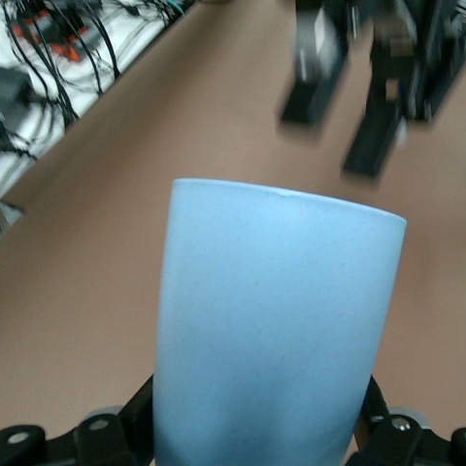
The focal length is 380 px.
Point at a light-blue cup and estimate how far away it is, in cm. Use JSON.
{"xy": [279, 276], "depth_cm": 9.0}
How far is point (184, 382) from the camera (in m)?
0.10
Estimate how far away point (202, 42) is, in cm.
90.0
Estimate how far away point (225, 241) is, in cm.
9.0
